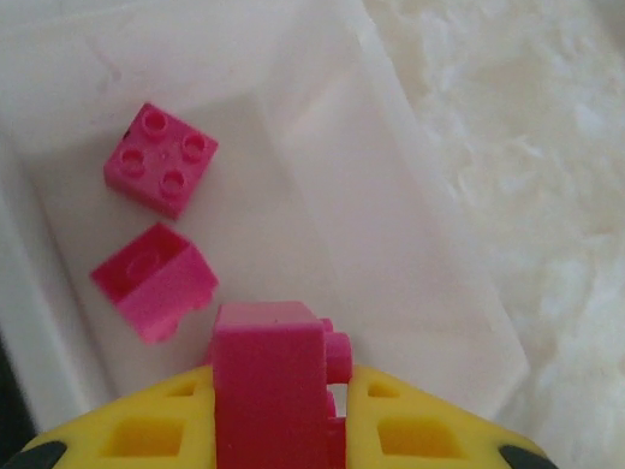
* **camera depth of the pink lego @ <267, 374>:** 73 millimeters.
* **nearer item, pixel <280, 91> vs pixel <621, 226>:** Pixel <280, 91>.
* **distance from camera to pixel <35, 58>:** 117 millimeters.
* **which farther pixel <582, 137> vs pixel <87, 259>:** Pixel <582, 137>.
